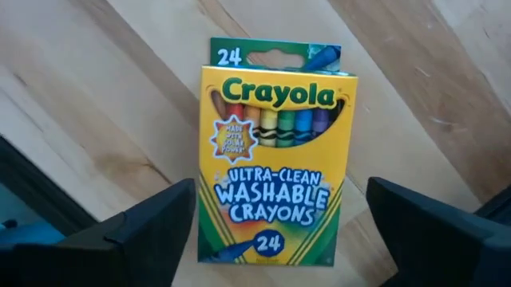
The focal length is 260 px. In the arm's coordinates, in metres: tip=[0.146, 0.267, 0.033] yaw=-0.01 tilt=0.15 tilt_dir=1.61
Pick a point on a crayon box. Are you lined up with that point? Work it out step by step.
Crayon box: at (275, 151)
Going straight down, the gripper lands at: (282, 179)
Gap right in the image ≈ -0.003 m
Gap up in the image ≈ 0.013 m
Image right, in the arm's axes = (cos(yaw), sin(yaw)) = (cos(-0.01), sin(-0.01)) = (1.000, -0.010)
Image up, in the arm's axes = (-sin(yaw), cos(yaw)) = (0.010, 1.000)
Move = gap right × image right + gap up × image up = -0.003 × (1.000, -0.010) + 0.013 × (0.010, 1.000) = (-0.003, 0.013) m
New position = tip + move = (0.146, 0.267) + (-0.003, 0.013) = (0.143, 0.280) m
Length of the move = √((-0.003)² + 0.013²) = 0.013 m
Lined up (within 0.02 m)? 0.013 < 0.02, so yes
